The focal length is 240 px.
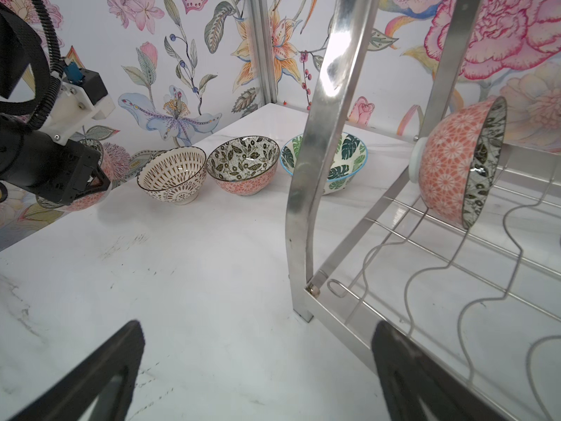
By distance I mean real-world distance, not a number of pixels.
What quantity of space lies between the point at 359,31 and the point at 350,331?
17.2 cm

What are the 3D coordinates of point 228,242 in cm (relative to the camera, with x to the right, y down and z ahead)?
(-7.4, 4.0, 32.3)

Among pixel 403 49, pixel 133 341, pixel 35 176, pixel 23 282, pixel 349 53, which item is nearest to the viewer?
pixel 133 341

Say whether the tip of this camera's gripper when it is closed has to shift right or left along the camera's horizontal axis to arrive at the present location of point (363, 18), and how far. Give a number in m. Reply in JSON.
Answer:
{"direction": "right", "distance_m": 0.049}

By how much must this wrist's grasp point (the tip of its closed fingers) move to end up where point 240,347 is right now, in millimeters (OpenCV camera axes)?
(-31, 78, 137)

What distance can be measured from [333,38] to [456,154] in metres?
0.156

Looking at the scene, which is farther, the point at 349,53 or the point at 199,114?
the point at 199,114

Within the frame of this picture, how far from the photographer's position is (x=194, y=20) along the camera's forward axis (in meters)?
0.467

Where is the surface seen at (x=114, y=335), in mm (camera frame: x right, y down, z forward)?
(-58, 41, 78)

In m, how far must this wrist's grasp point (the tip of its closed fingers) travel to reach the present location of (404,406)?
0.053

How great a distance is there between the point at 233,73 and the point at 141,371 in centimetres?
59.6

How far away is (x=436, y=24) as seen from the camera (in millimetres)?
371

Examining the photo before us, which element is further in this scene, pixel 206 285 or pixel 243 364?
pixel 206 285

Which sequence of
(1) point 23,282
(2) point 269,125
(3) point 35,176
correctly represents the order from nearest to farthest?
(3) point 35,176
(1) point 23,282
(2) point 269,125

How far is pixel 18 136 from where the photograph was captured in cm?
18.3

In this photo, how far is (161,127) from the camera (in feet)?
1.679

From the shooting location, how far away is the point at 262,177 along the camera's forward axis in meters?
0.333

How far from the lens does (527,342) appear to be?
0.724 feet

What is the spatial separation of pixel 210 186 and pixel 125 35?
307 millimetres

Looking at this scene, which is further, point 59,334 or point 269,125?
point 269,125

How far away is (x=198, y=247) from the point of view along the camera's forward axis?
1.054ft

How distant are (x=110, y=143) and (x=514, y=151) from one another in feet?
2.103

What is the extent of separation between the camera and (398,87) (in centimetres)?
44.8

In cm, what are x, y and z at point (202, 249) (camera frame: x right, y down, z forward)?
(-11.0, 5.0, 31.8)

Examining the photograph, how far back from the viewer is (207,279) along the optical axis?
28.6 cm

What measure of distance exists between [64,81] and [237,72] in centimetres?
43.8

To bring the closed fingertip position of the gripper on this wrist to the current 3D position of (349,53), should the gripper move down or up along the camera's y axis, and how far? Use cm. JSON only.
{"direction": "up", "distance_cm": 12.2}
